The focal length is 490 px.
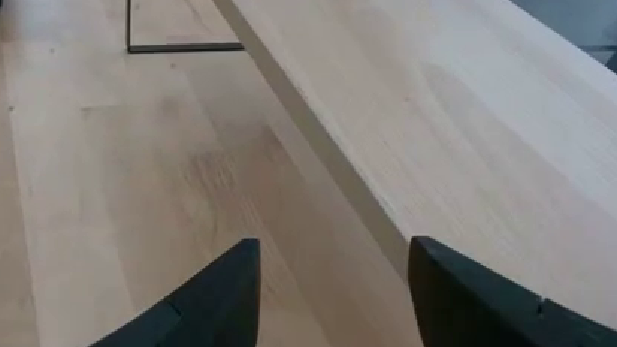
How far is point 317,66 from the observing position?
0.629 feet

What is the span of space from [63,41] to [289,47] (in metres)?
0.302

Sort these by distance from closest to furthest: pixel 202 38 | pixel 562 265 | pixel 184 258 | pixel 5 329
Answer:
pixel 562 265, pixel 5 329, pixel 184 258, pixel 202 38

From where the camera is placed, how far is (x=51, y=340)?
226 mm

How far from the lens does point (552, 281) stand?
0.136 m

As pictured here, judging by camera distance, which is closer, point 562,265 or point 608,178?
point 562,265

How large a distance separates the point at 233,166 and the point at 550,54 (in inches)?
8.29

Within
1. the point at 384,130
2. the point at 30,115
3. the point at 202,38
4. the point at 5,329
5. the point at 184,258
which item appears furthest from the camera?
the point at 202,38

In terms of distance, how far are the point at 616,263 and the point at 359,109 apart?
0.094 metres

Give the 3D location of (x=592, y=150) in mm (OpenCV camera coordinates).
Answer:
(113, -9, 197)

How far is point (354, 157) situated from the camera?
6.08 inches

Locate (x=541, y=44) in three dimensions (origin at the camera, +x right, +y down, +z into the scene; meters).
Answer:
(0.129, -0.072, 0.272)

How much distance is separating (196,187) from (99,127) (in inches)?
3.50

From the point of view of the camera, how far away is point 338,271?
0.988ft

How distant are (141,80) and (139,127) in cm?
6.3

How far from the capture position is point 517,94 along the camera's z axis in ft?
0.710

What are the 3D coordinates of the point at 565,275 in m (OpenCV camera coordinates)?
(0.073, 0.029, 0.139)

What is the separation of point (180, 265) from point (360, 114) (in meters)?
0.157

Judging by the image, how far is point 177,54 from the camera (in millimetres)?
439

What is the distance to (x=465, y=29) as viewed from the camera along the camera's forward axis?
26.0cm

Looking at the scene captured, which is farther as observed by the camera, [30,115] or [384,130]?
[30,115]

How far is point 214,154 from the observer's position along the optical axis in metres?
0.351
